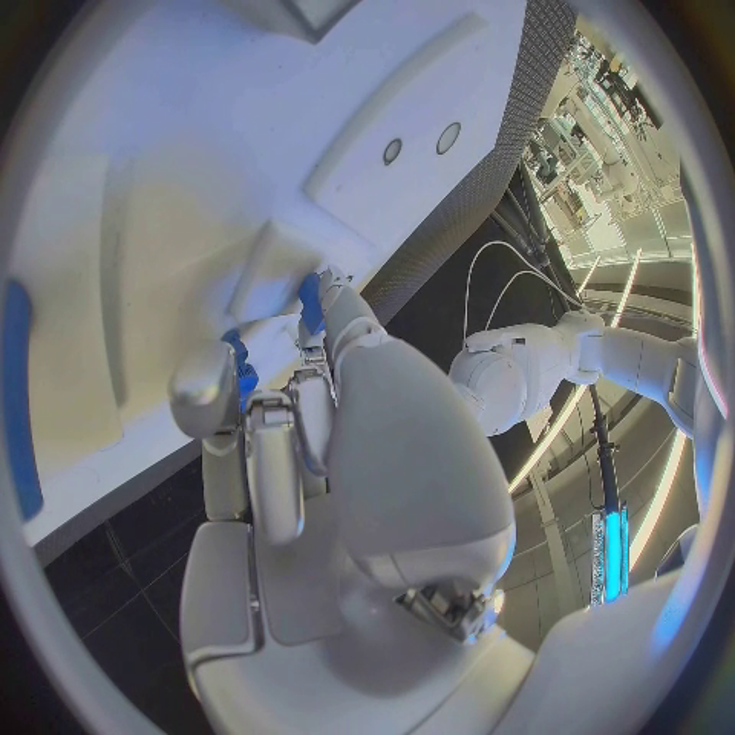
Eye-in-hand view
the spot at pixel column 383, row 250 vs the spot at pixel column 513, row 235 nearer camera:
The spot at pixel column 383, row 250
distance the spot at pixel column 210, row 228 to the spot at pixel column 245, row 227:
1.6 cm
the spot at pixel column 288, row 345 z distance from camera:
20.7 cm
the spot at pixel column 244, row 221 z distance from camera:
6.8 cm
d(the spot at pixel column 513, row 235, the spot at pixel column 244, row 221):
70.5 cm
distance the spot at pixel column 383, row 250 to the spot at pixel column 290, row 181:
13.0 cm
